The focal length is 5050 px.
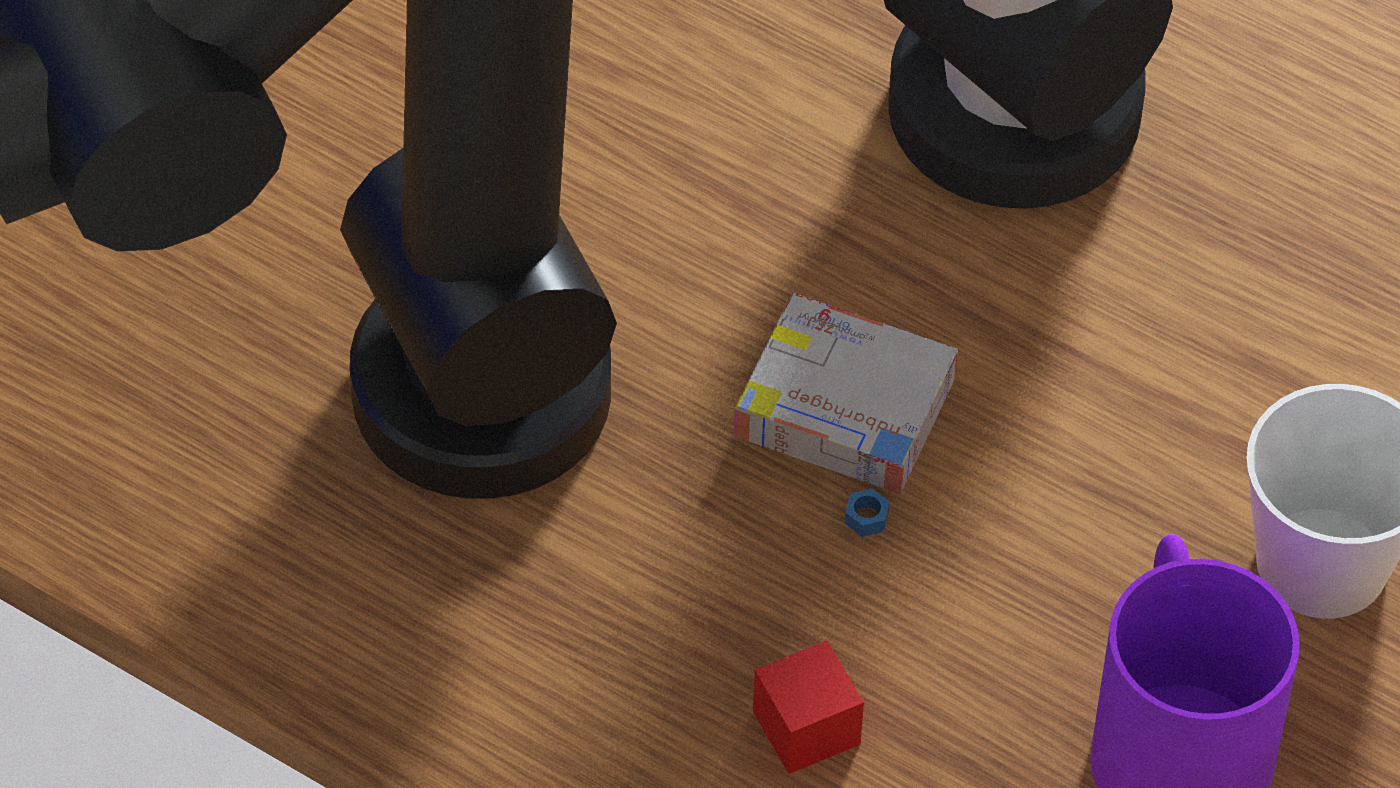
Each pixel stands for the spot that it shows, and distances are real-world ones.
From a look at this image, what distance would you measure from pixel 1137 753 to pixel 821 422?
0.250 m

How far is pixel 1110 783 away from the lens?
2329mm

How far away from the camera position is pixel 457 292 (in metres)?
2.334

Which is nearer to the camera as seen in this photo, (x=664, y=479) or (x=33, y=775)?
(x=664, y=479)

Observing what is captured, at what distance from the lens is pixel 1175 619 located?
2.329 metres

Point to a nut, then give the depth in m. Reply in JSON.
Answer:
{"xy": [867, 501], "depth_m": 2.433}

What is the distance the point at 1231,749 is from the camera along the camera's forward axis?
7.446 ft

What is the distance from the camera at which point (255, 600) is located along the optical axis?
7.878ft

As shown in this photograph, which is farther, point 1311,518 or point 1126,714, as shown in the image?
point 1311,518

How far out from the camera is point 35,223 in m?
2.527

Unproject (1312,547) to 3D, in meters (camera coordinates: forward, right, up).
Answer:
(2.338, 0.283, -0.071)

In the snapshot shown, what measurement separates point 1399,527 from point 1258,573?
0.105m

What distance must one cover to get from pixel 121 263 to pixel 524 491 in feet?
0.805

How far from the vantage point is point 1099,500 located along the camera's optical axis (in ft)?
8.010

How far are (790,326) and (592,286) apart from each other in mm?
148

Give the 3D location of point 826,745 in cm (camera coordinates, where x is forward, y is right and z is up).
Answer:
(234.6, 5.9, -16.3)

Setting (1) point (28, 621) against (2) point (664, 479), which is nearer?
(2) point (664, 479)

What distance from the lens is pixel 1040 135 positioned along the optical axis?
8.157ft

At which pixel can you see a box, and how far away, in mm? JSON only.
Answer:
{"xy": [846, 393], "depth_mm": 2444}
